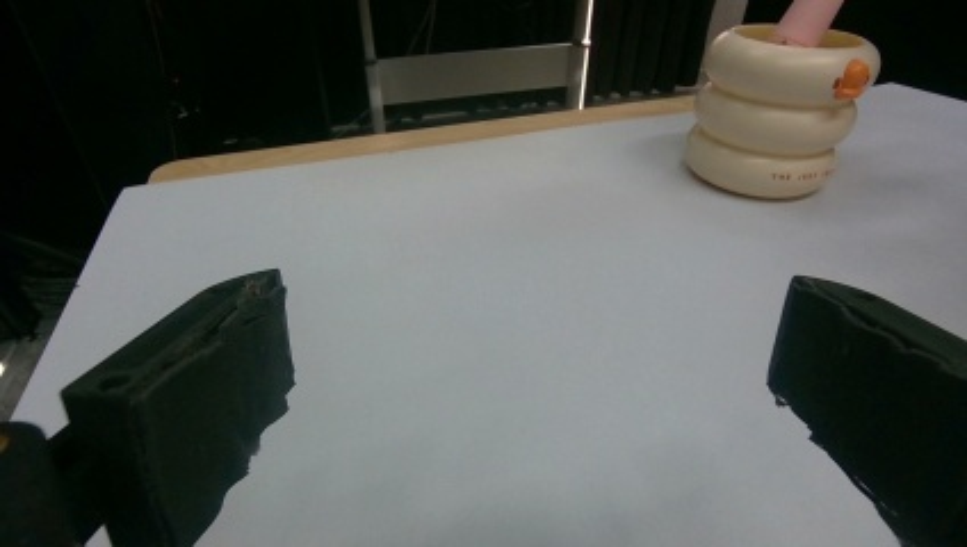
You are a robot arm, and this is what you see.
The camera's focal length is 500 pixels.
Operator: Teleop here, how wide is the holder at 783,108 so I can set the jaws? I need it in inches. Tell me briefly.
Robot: 3.8 inches, roughly.
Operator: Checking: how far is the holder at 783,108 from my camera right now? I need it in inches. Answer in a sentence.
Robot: Its depth is about 12.2 inches.
